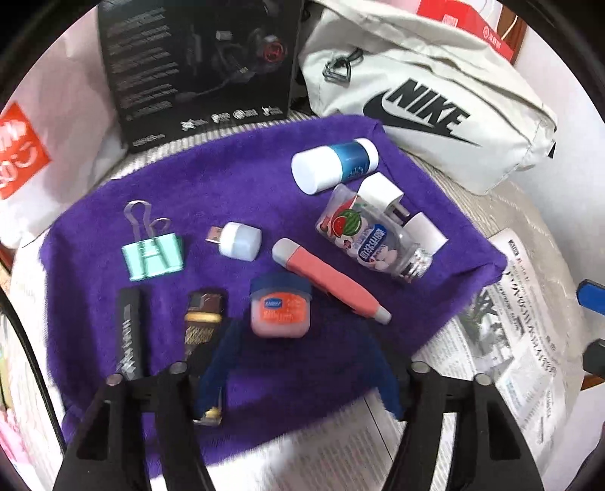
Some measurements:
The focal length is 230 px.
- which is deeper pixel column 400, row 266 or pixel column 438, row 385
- Pixel column 400, row 266
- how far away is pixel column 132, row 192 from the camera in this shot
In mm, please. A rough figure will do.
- 151 mm
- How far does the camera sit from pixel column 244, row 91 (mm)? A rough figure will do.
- 207 mm
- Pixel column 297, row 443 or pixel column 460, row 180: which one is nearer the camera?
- Pixel column 297, row 443
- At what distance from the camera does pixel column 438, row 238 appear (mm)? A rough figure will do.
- 151 mm
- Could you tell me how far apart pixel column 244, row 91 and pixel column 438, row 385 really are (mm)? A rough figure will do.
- 300 mm
